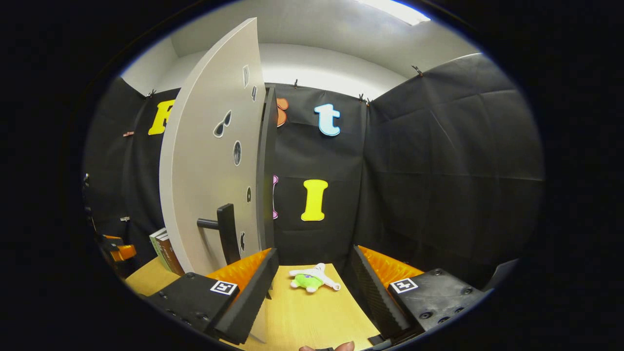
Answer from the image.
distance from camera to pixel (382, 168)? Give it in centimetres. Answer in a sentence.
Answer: Measured from the camera, pixel (382, 168) is 83.3 centimetres away.
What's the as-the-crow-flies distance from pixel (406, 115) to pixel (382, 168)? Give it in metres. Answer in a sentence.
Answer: The distance separating pixel (406, 115) and pixel (382, 168) is roughly 0.367 metres.
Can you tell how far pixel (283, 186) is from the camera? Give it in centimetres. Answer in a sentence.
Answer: Seen from the camera, pixel (283, 186) lies at a depth of 87.7 centimetres.
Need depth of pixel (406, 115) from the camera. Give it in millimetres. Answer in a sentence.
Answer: Along the camera's viewing axis, pixel (406, 115) is 625 millimetres out.
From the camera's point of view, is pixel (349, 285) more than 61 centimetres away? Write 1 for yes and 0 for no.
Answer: 1
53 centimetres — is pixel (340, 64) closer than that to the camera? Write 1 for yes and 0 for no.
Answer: 0
